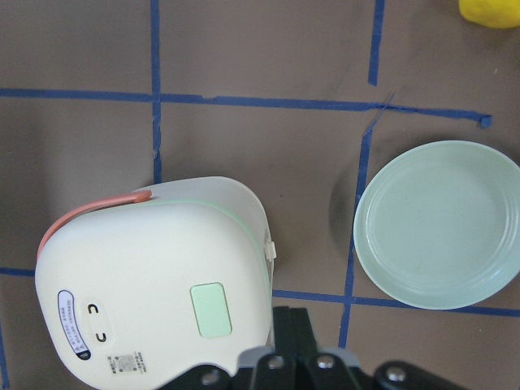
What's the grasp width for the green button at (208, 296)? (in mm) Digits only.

25

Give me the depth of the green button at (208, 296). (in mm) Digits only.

285

